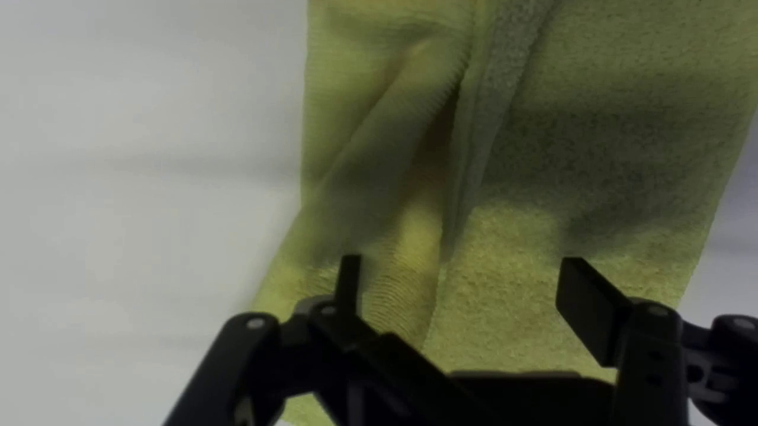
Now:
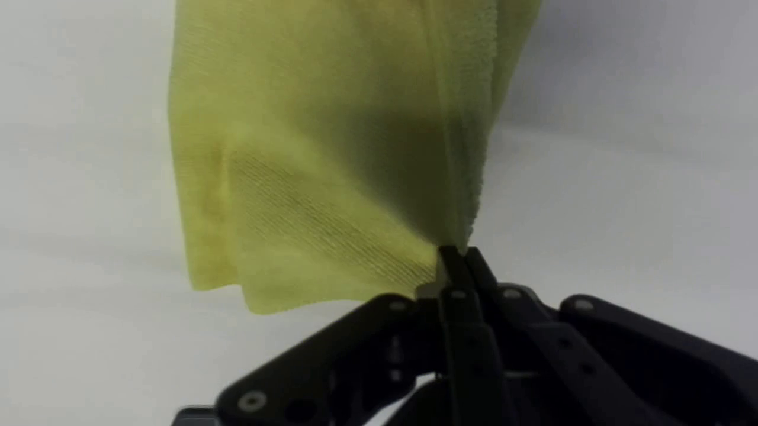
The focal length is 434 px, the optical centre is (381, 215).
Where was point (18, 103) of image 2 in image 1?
[157, 233]
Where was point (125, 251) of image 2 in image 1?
hidden
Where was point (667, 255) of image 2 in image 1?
out of view
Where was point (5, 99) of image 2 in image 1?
[144, 231]
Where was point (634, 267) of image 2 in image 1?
out of view
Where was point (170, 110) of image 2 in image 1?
[314, 228]
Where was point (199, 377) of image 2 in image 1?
out of view
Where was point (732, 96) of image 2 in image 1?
out of view
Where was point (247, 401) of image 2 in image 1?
on the gripper
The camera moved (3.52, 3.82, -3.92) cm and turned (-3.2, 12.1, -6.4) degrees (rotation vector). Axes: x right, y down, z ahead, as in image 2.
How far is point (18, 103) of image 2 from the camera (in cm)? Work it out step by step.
Match in image 1: (157, 233)
Lens distortion: small
With the camera's turn undone = (157, 233) rotated by (3.2, -12.1, 6.4) degrees = (25, 175)
Shift in y = 175 - 103 = 72 px
Pixels from centre = 175 - 215 = -40 px
Depth = (focal length * move down - pixels from centre * move ahead) / shift = (434 * 3.82 - (-40) * (-3.92)) / 72 = (1657.88 - 156.8) / 72 = 1501.08 / 72 = 20.8 cm
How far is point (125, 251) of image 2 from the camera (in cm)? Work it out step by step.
Match in image 1: hidden, so can't triangulate
Depth ~ 24.5 cm
